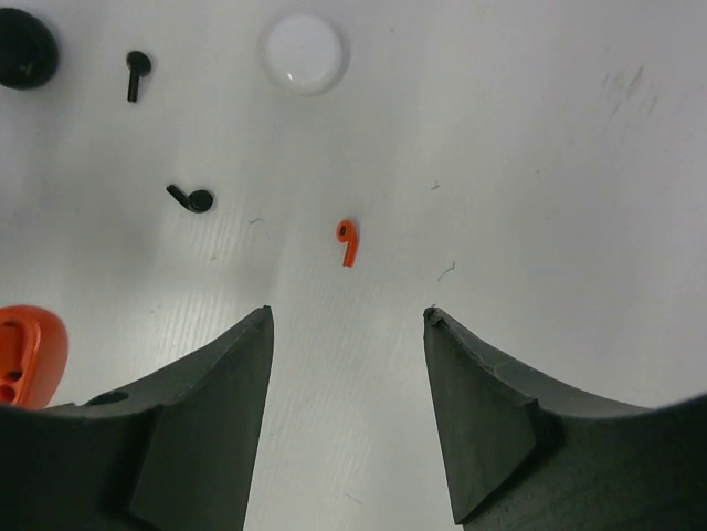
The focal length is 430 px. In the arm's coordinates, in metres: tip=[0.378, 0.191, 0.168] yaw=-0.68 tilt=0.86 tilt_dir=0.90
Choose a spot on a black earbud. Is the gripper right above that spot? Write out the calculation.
Black earbud: pixel (200, 201)
Where the gripper would land: (349, 286)
Gap right in the picture ≈ -0.100 m
Gap up in the picture ≈ 0.057 m
Picture right, in the arm's axes = (cos(yaw), sin(yaw)) = (cos(-0.68), sin(-0.68)) = (0.778, -0.629)
Picture up, in the arm's axes = (-sin(yaw), cos(yaw)) = (0.629, 0.778)
Move = gap right × picture right + gap up × picture up = -0.100 × (0.778, -0.629) + 0.057 × (0.629, 0.778) = (-0.042, 0.107) m
New position = tip + move = (0.378, 0.191) + (-0.042, 0.107) = (0.336, 0.298) m
Length of the move = √((-0.042)² + 0.107²) = 0.115 m
Lined up (within 0.02 m)? 0.115 ≥ 0.02, so no
